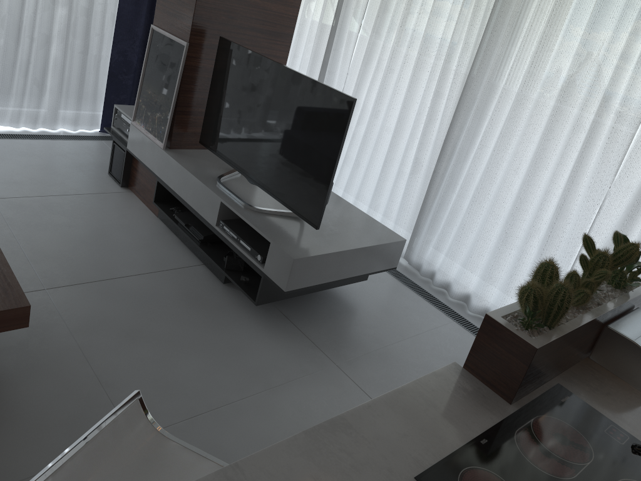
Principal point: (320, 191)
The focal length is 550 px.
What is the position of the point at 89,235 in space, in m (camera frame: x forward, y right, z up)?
(3.35, -1.40, -0.27)

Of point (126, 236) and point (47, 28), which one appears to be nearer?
point (126, 236)

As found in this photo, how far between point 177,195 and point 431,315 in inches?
70.2

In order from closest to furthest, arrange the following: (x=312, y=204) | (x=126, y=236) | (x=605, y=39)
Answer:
(x=312, y=204), (x=605, y=39), (x=126, y=236)

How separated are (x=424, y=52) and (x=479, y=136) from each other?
739mm

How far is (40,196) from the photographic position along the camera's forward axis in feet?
11.9

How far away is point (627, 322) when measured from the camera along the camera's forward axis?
6.61ft

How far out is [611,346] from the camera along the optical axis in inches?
76.5

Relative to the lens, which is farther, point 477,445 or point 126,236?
point 126,236

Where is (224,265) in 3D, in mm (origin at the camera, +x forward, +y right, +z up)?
(3186, -554, -427)

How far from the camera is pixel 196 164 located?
3.50 metres

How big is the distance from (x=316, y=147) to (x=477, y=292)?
1617 millimetres

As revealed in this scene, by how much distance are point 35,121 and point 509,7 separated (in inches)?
149

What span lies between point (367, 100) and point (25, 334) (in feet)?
9.40

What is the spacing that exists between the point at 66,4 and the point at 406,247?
3.30 meters

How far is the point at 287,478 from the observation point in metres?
1.18

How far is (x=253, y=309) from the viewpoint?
308cm

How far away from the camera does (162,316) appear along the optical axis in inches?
111

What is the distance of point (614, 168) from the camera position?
3025 millimetres

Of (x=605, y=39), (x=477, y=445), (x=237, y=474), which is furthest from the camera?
(x=605, y=39)

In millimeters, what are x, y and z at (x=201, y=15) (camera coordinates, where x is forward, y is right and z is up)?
(3370, -727, 1067)

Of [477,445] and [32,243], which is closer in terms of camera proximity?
[477,445]

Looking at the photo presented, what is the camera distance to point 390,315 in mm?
3404
